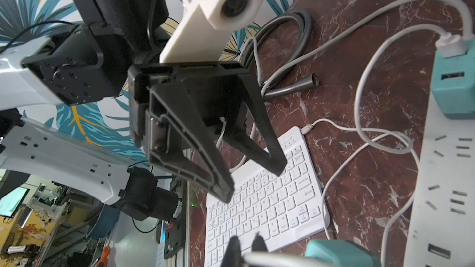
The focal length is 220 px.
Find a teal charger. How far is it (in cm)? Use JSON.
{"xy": [462, 74], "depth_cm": 15.7}
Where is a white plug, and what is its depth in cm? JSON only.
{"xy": [451, 46], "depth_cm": 15.6}
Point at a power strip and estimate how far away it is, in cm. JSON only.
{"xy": [451, 212], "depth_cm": 16.4}
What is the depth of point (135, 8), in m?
0.18
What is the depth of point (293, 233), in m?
0.28
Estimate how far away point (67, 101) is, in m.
0.24
